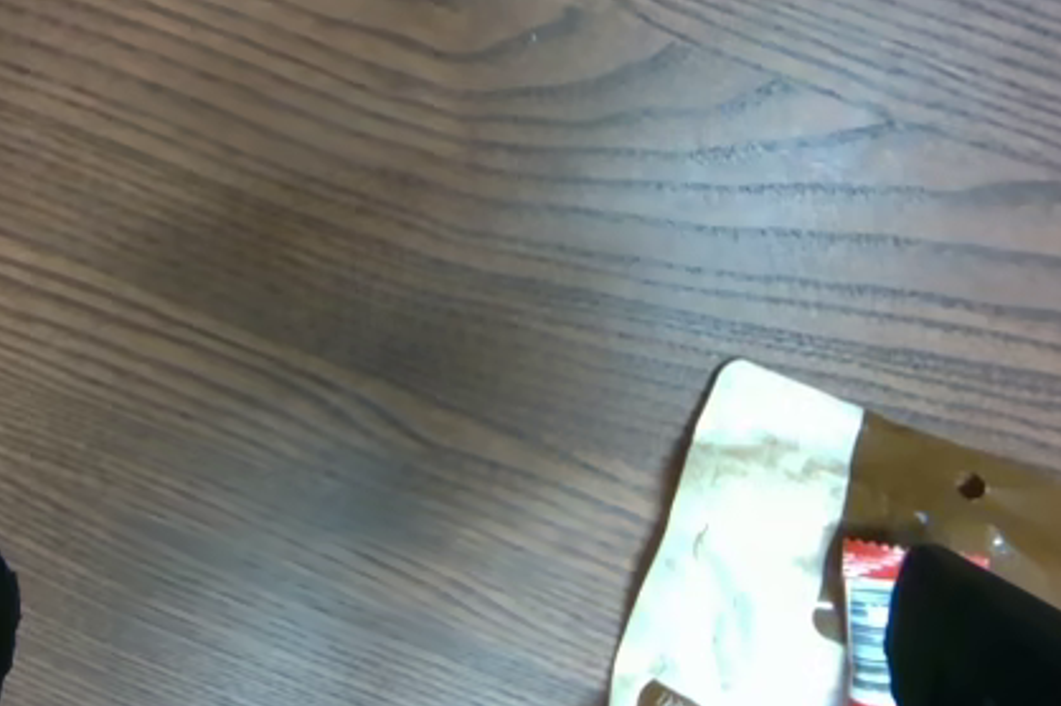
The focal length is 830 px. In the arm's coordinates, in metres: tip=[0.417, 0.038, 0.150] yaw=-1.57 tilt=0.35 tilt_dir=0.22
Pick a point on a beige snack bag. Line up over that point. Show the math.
Beige snack bag: pixel (810, 473)
Spot straight below the gripper: (479, 353)
Error right in the picture ≈ 0.098 m
Error up in the picture ≈ -0.032 m
Picture right, in the arm's axes = (cos(yaw), sin(yaw)) = (cos(-1.57), sin(-1.57)) = (0.001, -1.000)
Picture up, in the arm's axes = (-sin(yaw), cos(yaw)) = (1.000, 0.001)
Move = error right × picture right + error up × picture up = 0.098 × (0.001, -1.000) + (-0.032) × (1.000, 0.001) = (-0.032, -0.098) m
Goal = tip + move = (0.417, 0.038) + (-0.032, -0.098) = (0.385, -0.060) m
Length of the move = √((-0.032)² + (-0.098)²) = 0.103 m
Already lined up (within 0.02 m)? 0.103 ≥ 0.02, so no
